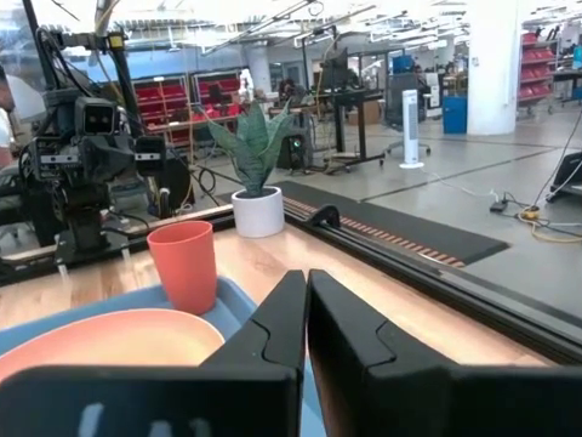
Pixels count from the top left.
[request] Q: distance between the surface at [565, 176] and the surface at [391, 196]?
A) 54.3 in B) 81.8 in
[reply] A
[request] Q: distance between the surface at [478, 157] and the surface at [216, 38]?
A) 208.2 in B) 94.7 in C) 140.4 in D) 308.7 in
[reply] C
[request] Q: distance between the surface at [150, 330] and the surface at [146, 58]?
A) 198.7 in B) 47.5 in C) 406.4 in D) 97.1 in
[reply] A
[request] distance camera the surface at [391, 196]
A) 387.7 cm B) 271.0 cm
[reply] A
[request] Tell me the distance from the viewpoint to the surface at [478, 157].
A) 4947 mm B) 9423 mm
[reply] A
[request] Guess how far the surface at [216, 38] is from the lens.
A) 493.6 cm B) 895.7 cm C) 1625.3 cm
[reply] A
